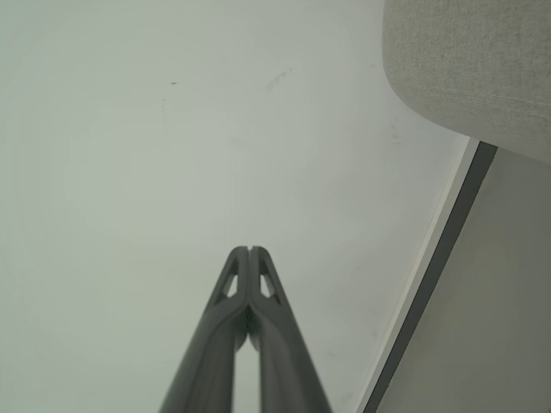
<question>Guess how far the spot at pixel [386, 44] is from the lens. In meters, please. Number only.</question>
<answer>0.376</answer>
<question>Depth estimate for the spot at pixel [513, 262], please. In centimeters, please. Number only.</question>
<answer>55.2</answer>
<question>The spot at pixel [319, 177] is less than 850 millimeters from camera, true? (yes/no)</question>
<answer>yes</answer>
